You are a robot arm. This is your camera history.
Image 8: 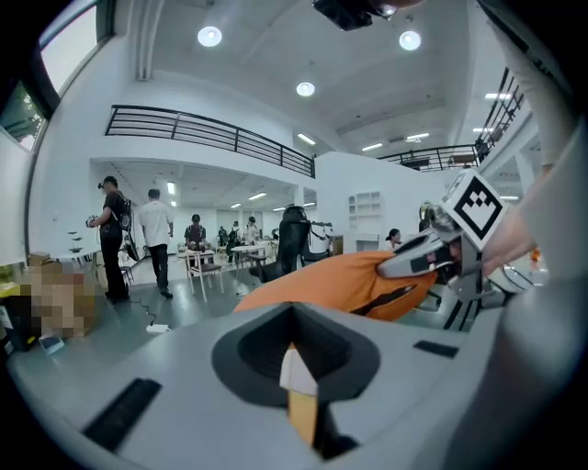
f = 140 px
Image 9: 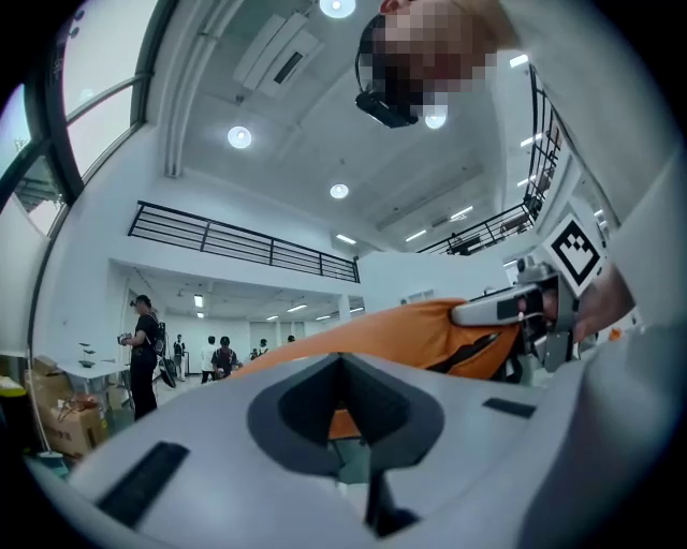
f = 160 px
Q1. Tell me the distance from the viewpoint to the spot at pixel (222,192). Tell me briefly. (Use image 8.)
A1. Close to 4.67m.

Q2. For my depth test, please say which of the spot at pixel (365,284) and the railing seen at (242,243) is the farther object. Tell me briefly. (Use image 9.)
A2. The spot at pixel (365,284), by depth.

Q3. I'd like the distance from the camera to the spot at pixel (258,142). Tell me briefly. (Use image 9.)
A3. It's 3.23m away.

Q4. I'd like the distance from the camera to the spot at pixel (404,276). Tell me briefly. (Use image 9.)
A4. 4.22m or so.

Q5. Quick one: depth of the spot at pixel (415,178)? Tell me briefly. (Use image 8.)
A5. Approximately 2.68m.

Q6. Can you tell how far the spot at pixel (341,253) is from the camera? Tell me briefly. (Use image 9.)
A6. The camera is 7.45m from the spot at pixel (341,253).

